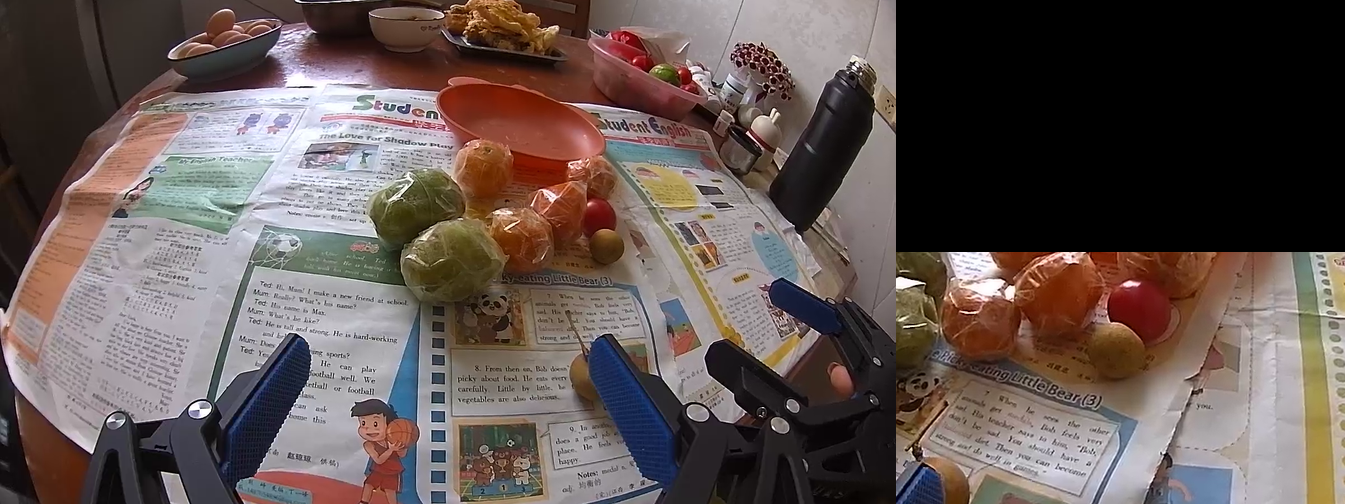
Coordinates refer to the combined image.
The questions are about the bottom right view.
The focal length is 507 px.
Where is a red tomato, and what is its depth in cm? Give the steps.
Pixel: (1140, 307)
Edges: (1112, 289), (1170, 328)
Size in the image = sqrt((1170 - 1112)**2 + (328 - 289)**2) = 70 px
True size ~ 3.1 cm
Depth = focal length * true size / size in the image = 507 * 3.1 / 70 = 22.5 cm
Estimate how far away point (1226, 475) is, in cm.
18.0
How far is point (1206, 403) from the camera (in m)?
0.205
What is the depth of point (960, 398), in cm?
20.9
